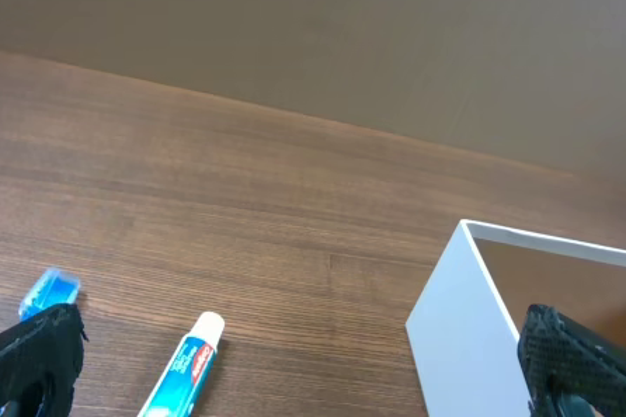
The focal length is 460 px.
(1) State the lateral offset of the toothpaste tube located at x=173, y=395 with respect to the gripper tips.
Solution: Approximately 6.6 cm left.
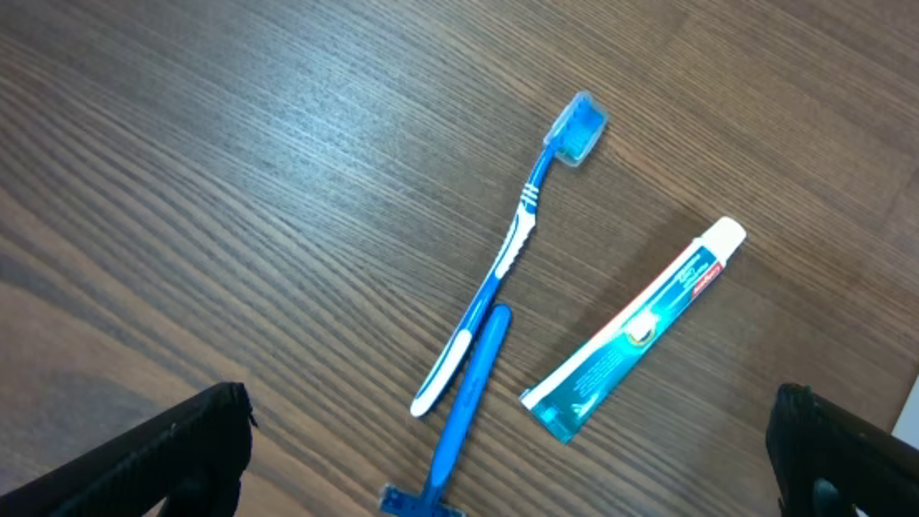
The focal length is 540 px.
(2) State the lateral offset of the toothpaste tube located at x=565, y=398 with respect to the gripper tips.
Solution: Approximately 2.7 cm right.
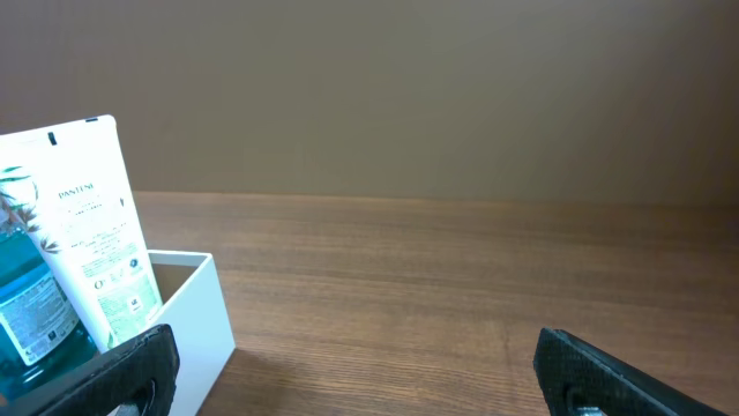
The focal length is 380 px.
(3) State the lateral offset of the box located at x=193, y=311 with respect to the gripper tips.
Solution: Approximately 12.7 cm left.
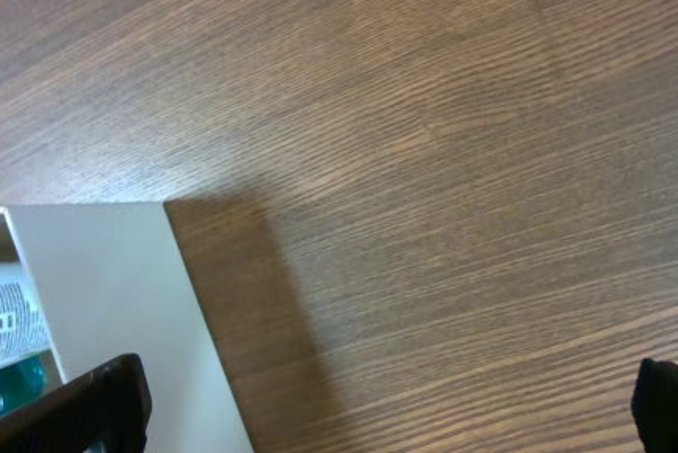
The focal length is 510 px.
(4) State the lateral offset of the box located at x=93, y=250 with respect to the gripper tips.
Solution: Approximately 14.9 cm left.
